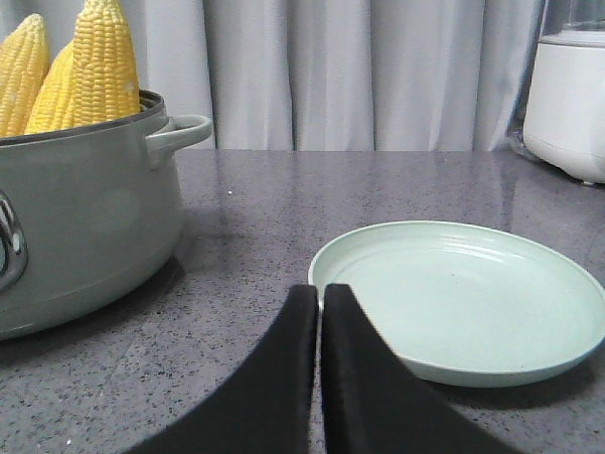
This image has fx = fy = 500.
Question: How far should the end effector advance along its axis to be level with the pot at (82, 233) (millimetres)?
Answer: around 178 mm

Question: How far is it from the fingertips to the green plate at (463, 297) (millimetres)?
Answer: around 268 mm

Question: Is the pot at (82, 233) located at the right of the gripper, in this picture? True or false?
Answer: false

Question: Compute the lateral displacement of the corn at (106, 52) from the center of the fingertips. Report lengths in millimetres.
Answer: 155 mm left

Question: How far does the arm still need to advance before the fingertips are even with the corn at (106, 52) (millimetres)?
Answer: around 282 mm

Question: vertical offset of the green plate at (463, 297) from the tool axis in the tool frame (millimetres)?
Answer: 128 mm down

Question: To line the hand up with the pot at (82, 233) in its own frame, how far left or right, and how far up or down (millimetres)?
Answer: 144 mm left, then 59 mm down

